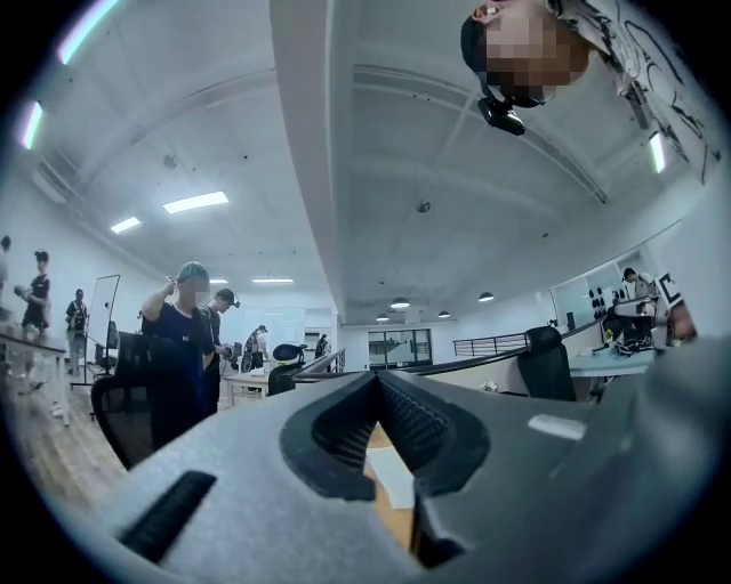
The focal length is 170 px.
line length the surface at (x=234, y=217) to the surface at (x=227, y=380):
3.19 m
line length the surface at (x=514, y=383) to the surface at (x=501, y=215):
3.72 m
line length the surface at (x=286, y=274) to the surface at (x=315, y=380):
5.31 m
farther from viewpoint the surface at (x=286, y=274) vs the surface at (x=227, y=380):
the surface at (x=286, y=274)
depth at the surface at (x=501, y=215):
3.11 m
the surface at (x=234, y=217) depth value:
2.92 m
farther one between the surface at (x=514, y=383) and the surface at (x=211, y=331):
the surface at (x=211, y=331)
